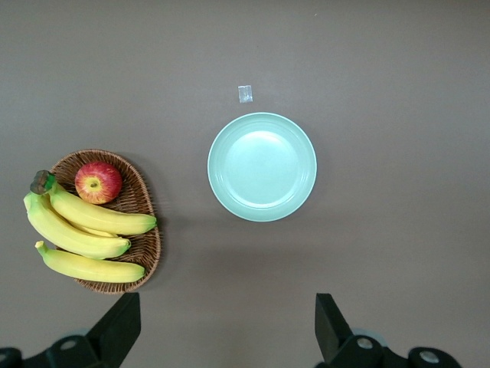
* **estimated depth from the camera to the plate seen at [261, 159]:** 55.5 cm.
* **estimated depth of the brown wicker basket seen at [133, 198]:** 56.5 cm.
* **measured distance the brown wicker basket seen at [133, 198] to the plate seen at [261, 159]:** 25.5 cm.
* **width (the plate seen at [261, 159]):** 19.7 cm.
